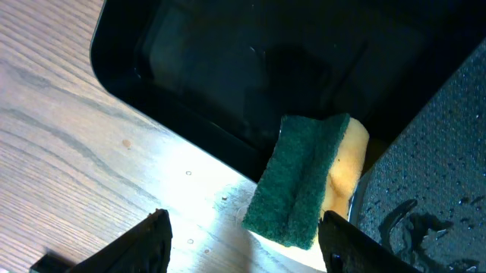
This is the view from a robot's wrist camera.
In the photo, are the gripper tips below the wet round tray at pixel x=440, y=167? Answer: Yes
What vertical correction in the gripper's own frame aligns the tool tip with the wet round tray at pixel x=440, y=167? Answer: 0.028 m down
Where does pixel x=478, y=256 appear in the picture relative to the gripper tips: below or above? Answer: Below
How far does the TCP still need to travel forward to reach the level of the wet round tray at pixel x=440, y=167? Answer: Roughly 0.083 m
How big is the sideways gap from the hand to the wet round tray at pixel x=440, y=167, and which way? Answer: 0.146 m to the right
